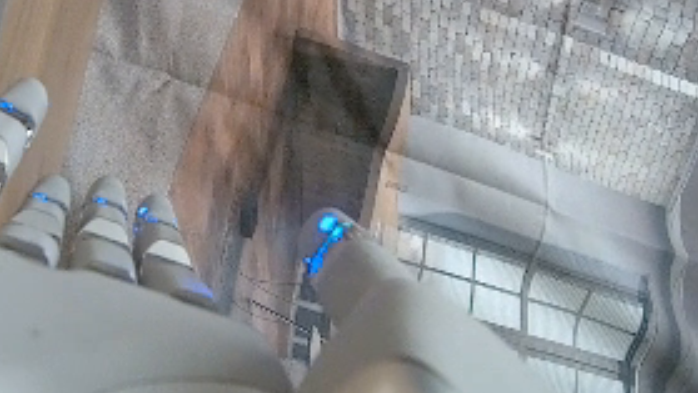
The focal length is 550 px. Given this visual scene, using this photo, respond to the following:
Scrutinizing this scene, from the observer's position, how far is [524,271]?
0.650 metres

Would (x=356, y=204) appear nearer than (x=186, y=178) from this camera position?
No

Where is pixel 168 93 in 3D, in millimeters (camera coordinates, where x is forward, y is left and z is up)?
(513, 176, 92)

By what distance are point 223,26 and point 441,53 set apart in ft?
0.755

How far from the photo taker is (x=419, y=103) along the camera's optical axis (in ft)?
1.944

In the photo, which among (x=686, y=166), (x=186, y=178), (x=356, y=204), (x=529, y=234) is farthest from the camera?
(x=686, y=166)

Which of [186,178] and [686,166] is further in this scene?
[686,166]

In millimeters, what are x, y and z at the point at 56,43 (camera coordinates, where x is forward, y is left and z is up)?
(330, 194, 93)

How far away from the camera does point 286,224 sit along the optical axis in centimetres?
55.9

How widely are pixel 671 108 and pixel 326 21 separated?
402 mm

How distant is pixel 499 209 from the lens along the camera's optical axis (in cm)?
63.0

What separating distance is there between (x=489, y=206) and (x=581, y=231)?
10.1cm

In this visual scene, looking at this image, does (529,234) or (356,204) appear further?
(529,234)

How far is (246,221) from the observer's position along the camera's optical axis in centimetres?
54.5

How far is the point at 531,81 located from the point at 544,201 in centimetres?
11.8

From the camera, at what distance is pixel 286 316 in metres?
0.557

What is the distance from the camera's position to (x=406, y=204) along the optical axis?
60.4cm

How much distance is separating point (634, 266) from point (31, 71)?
62.6 centimetres

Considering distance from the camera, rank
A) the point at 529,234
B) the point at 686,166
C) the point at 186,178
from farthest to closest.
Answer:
the point at 686,166
the point at 529,234
the point at 186,178

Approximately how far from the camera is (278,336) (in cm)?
55.1

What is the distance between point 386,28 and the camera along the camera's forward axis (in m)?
0.584

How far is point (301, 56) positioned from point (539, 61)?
0.867 ft

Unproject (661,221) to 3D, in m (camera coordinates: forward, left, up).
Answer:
(0.707, -0.323, -0.019)
